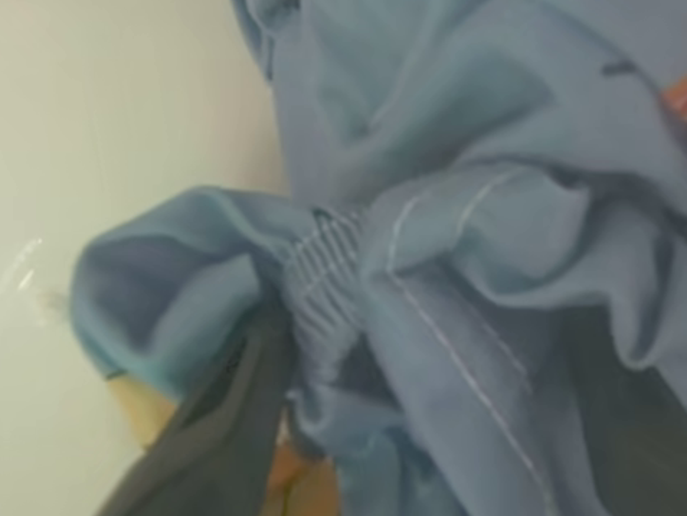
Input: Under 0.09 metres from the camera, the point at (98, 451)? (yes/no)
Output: No.
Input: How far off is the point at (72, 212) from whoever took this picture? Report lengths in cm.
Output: Approximately 14.8 centimetres.
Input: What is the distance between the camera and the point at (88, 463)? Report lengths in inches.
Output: The point at (88, 463) sits about 6.5 inches away.
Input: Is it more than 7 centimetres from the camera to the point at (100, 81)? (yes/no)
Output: Yes.
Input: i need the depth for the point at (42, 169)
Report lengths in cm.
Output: I'd estimate 14.5 centimetres.
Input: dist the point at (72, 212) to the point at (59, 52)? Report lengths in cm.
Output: I get 3.1 centimetres.
